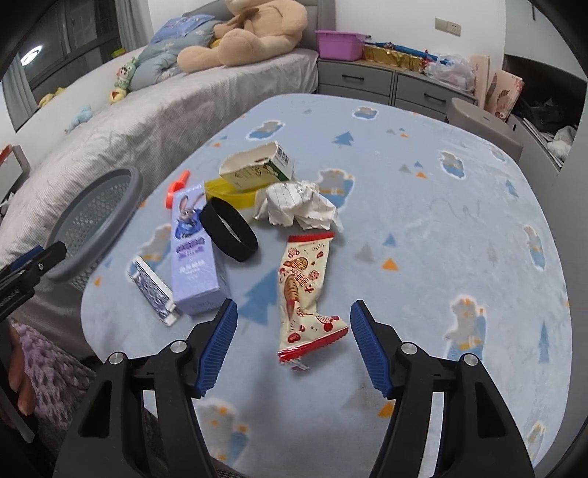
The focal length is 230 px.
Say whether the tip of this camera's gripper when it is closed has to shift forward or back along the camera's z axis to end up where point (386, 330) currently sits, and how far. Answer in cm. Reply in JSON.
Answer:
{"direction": "back", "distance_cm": 4.2}

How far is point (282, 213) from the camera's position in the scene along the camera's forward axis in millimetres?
199

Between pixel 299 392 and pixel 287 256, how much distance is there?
0.395 feet

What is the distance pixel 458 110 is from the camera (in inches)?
18.19

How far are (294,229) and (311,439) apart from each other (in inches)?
7.76

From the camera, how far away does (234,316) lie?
0.11 meters

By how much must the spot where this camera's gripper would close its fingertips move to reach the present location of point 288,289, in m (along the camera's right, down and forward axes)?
(-0.006, -0.005, 0.031)

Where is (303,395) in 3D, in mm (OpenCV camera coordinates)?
(6, 112, 142)

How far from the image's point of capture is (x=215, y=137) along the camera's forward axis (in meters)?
0.39

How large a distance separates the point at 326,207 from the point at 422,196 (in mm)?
150

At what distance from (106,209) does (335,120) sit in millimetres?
540

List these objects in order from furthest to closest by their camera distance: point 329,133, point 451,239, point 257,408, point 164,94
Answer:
1. point 164,94
2. point 329,133
3. point 451,239
4. point 257,408

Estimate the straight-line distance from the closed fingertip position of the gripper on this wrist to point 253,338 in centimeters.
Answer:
6.7

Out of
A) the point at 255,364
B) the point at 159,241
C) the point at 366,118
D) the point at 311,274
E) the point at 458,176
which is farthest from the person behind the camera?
the point at 366,118

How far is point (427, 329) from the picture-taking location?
16.2cm

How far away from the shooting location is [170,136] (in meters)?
0.54

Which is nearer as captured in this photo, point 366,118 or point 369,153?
point 369,153

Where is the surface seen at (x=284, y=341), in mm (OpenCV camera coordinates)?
(-6, 59, 131)

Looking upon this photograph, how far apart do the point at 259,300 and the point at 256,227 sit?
0.08 metres

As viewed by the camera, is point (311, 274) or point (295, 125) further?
point (295, 125)

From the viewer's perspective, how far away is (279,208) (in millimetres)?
195

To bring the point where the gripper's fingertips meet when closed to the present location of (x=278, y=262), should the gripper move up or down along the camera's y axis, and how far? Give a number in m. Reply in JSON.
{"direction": "up", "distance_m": 0.021}

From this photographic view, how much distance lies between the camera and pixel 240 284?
0.20m

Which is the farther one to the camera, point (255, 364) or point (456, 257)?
point (456, 257)

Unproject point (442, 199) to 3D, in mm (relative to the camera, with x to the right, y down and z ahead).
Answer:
(201, -64, 254)

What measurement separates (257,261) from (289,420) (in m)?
0.14

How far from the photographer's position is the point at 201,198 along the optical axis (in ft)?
0.75
